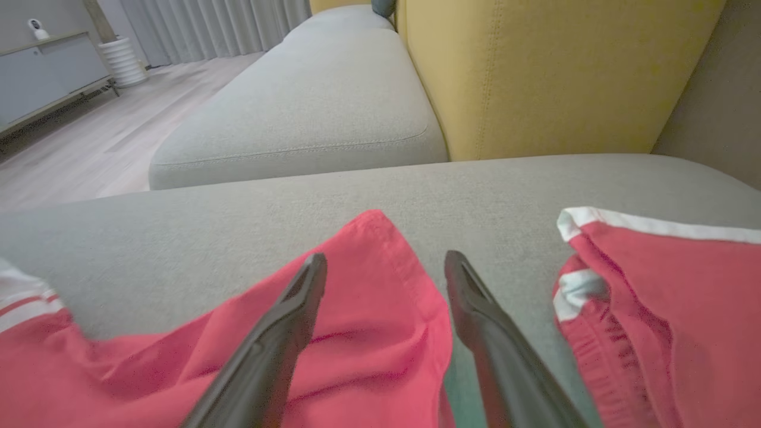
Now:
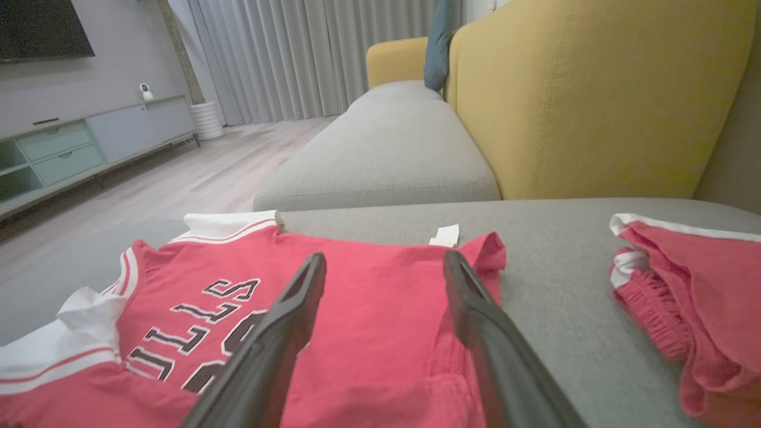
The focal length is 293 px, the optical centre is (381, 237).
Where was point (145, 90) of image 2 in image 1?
[36, 28]
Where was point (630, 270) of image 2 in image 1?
[581, 300]
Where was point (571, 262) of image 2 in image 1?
[507, 264]
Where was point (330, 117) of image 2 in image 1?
[271, 52]
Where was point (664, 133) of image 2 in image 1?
[632, 71]
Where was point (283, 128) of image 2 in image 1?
[216, 66]
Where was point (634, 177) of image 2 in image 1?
[593, 126]
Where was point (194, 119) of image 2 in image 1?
[106, 61]
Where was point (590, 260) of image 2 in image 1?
[531, 259]
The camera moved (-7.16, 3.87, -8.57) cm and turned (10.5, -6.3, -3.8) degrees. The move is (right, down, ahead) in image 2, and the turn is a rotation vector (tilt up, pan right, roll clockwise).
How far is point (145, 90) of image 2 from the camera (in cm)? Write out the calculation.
Match in image 1: (36, 28)
Lens distortion: too large to triangulate
Estimated depth ≈ 256.8 cm
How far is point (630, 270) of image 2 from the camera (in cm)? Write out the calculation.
Match in image 1: (581, 300)
Lens distortion: small
Corrected for the turn = (581, 300) rotated by (-10.5, 6.3, 3.8) degrees = (641, 385)
Shift in y = 385 - 270 = 115 px
Pixels from centre = 385 - 237 = 148 px
Depth = (focal length * move down - pixels from centre * move ahead) / shift = (293 * 3.87 - 148 * (-8.57)) / 115 = (1133.91 - (-1268.36)) / 115 = 2402.27 / 115 = 20.9 cm
